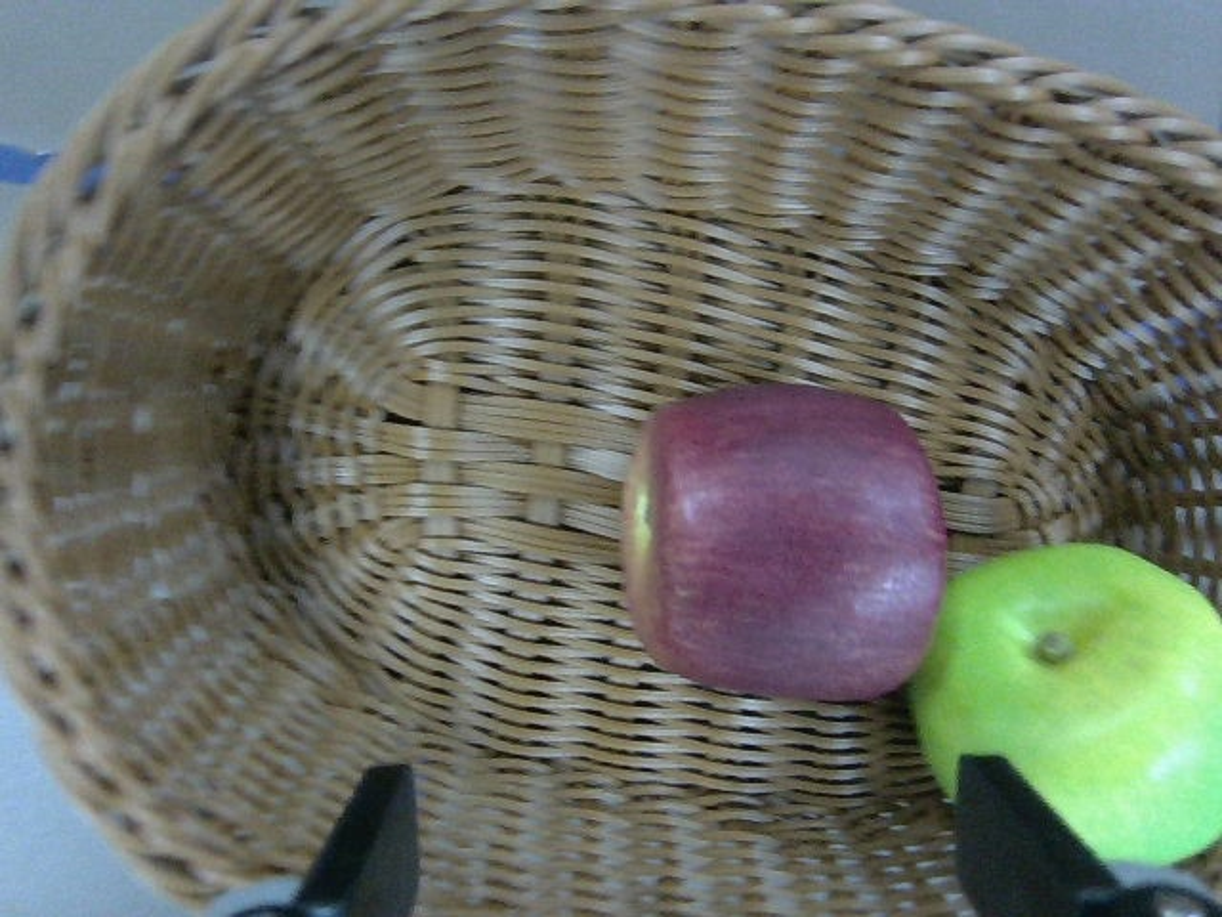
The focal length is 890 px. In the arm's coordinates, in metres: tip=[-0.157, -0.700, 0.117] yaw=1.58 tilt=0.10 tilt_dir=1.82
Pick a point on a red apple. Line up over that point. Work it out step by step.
Red apple: pixel (787, 543)
Going straight down, the gripper lands at: (618, 619)
Offset right in the picture ~ 0.033 m
Offset up in the picture ~ 0.034 m
Picture right, in the arm's axes = (cos(yaw), sin(yaw)) = (cos(1.58), sin(1.58)) = (-0.009, 1.000)
Picture up, in the arm's axes = (-sin(yaw), cos(yaw)) = (-1.000, -0.009)
Move = offset right * picture right + offset up * picture up = 0.033 * (-0.009, 1.000) + 0.034 * (-1.000, -0.009) = (-0.034, 0.033) m
Target = tip + move = (-0.157, -0.700) + (-0.034, 0.033) = (-0.191, -0.667) m
Distance to move = sqrt((-0.034)**2 + 0.033**2) = 0.047 m
Lined up already (within 0.02 m)? 0.047 >= 0.02, so no
